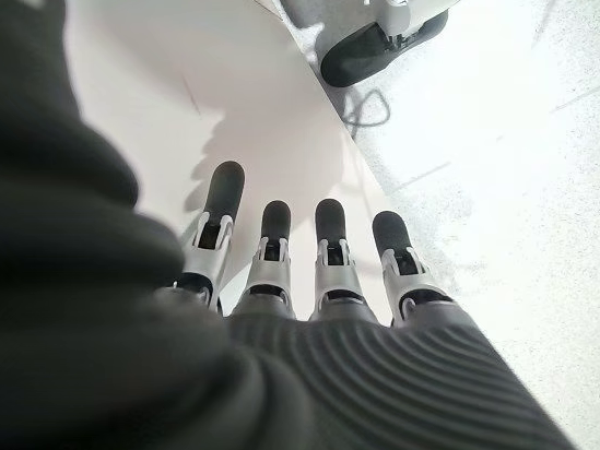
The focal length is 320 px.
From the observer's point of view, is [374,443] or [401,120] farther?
[401,120]

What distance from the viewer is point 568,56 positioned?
453mm

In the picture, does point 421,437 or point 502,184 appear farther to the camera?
point 502,184

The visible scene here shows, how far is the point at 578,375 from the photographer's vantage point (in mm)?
563

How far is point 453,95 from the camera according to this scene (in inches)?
19.65

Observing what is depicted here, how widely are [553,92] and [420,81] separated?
175mm

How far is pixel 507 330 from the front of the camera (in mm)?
578

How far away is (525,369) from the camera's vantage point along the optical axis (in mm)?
587

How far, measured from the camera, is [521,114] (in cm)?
48.7

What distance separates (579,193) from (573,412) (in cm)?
37.5

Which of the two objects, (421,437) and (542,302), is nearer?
(421,437)

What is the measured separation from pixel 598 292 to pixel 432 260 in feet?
0.781

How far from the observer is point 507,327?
0.577 metres

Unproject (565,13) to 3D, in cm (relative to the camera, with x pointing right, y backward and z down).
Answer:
(34.8, -43.9, -27.8)

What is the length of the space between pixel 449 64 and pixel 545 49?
0.388 ft

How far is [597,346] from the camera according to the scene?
545 millimetres

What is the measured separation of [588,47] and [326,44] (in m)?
0.351

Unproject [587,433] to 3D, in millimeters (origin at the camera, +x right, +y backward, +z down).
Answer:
(487, -579, 354)

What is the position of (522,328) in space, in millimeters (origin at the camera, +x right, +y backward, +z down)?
(368, -571, 171)

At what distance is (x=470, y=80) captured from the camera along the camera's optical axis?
1.603ft
